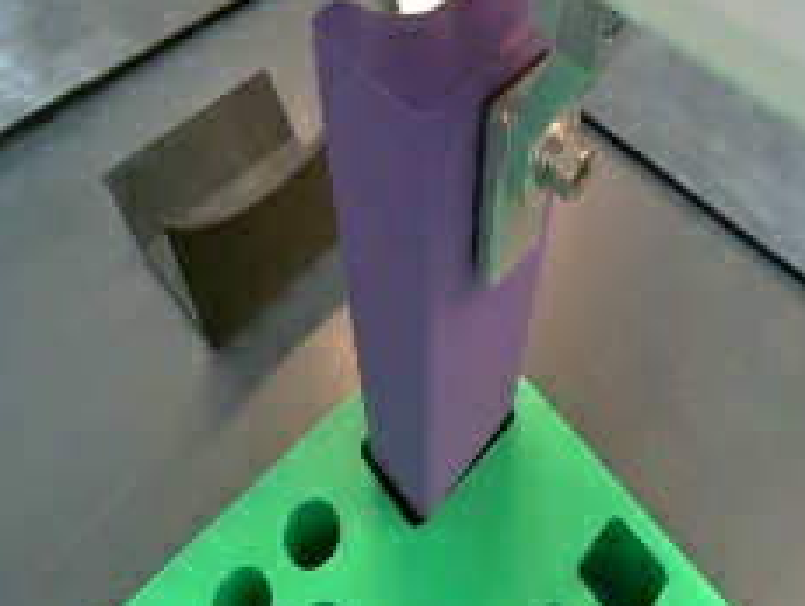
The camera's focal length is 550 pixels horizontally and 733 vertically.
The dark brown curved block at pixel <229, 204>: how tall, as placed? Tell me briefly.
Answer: It's 0.068 meters tall.
